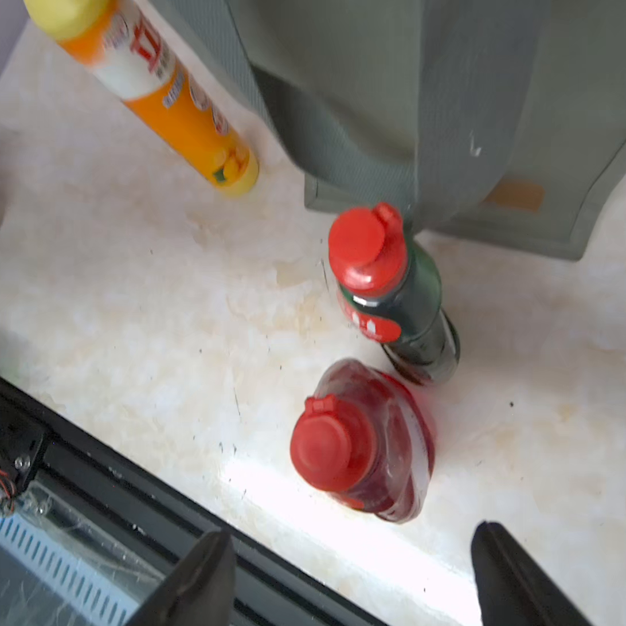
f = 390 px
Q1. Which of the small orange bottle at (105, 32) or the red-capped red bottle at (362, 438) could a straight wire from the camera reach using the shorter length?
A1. the red-capped red bottle

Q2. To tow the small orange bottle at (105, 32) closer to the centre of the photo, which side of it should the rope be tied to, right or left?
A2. right

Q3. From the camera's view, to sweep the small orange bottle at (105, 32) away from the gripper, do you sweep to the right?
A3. no

